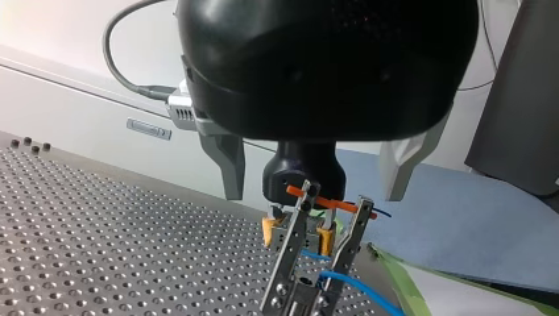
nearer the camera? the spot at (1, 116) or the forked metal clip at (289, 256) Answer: forked metal clip at (289, 256)
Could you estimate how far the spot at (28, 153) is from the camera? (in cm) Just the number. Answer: 56.6
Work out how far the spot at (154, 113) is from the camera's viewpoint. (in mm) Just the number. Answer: 1078
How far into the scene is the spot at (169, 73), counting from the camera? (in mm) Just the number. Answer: 1168
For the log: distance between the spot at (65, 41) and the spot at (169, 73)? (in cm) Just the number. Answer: 34.6
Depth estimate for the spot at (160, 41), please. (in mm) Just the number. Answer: 1147
